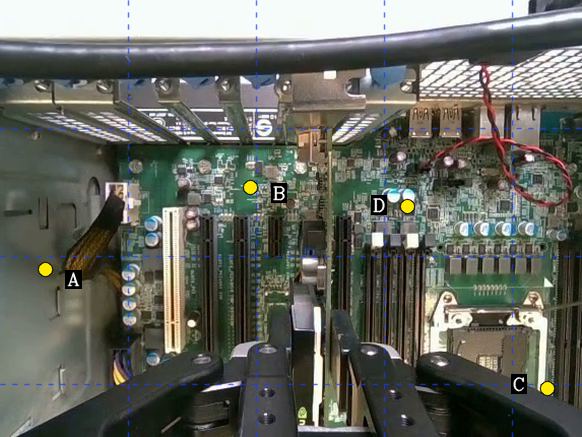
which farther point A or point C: point C
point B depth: 24.4 centimetres
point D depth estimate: 24.9 centimetres
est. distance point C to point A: 30.1 centimetres
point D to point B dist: 9.8 centimetres
